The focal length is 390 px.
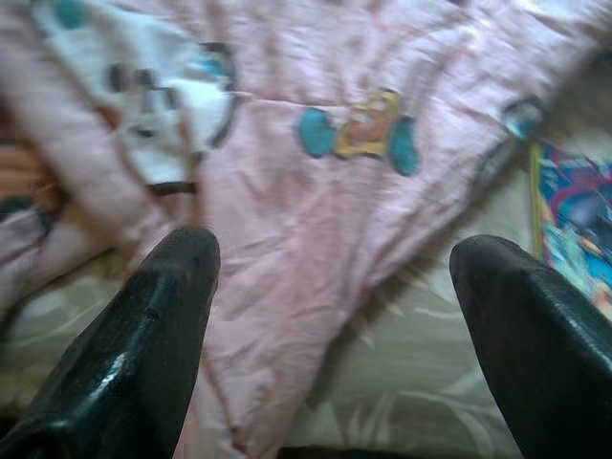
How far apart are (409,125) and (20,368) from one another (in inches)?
15.16

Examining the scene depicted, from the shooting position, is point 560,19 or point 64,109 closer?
point 64,109

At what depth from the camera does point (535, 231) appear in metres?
0.35

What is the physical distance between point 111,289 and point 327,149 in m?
0.21

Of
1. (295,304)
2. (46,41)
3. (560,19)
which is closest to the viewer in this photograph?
(295,304)

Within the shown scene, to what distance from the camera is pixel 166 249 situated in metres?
0.09

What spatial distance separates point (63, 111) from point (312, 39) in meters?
0.23

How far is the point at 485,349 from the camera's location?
0.283ft

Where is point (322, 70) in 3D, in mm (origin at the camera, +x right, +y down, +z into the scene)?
(14, -153, 363)

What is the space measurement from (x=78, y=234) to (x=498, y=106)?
386 millimetres

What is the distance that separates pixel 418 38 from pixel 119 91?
27.0 centimetres

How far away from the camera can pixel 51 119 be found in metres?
0.30

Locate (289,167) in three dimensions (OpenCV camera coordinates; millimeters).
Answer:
(-15, -53, 320)

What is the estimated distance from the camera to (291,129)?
33.2 centimetres

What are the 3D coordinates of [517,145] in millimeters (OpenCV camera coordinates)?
(199, -81, 359)

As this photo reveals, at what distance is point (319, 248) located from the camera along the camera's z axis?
286 millimetres

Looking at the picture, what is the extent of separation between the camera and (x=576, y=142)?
40.4 centimetres

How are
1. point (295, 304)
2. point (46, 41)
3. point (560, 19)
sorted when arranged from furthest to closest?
point (560, 19)
point (46, 41)
point (295, 304)

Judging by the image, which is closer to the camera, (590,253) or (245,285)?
(245,285)

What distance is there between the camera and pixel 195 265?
8.3 centimetres

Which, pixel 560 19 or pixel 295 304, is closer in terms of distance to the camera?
pixel 295 304

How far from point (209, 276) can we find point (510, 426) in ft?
0.24

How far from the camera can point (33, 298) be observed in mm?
305
